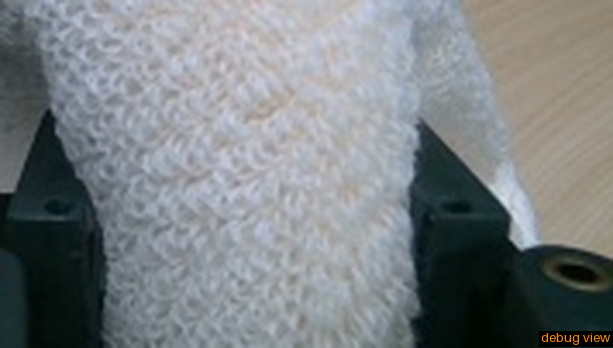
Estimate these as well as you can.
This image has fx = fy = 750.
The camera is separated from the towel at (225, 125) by 3.1 in.
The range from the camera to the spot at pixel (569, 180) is 19.2 in.
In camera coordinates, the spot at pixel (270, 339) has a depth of 3.0 in.
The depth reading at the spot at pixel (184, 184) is 3.1 in.
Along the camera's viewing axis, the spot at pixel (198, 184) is 3.1 in out.
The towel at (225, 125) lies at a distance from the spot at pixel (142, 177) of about 0.4 in.
